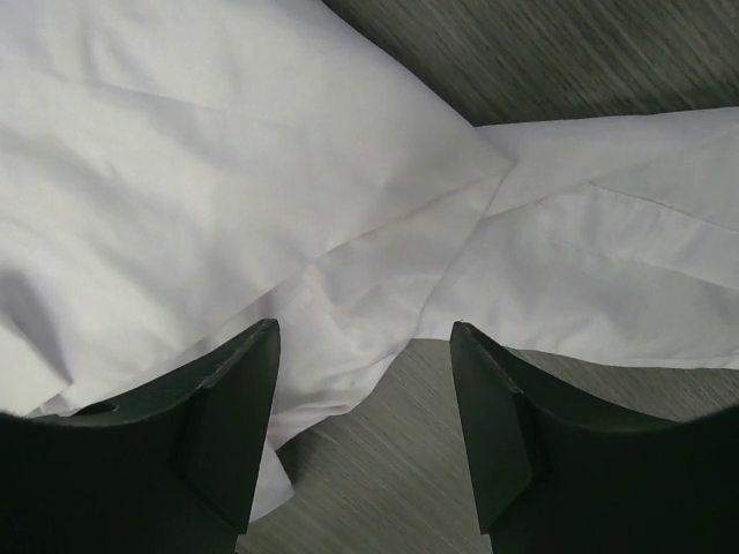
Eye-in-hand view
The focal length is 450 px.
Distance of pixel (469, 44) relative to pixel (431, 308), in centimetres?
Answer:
12.3 cm
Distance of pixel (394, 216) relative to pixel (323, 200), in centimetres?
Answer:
3.3 cm
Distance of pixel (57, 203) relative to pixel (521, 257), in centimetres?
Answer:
20.8 cm
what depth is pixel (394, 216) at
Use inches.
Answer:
8.1 in
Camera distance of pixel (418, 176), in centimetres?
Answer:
19.2 cm
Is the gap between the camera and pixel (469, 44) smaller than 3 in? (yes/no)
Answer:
No
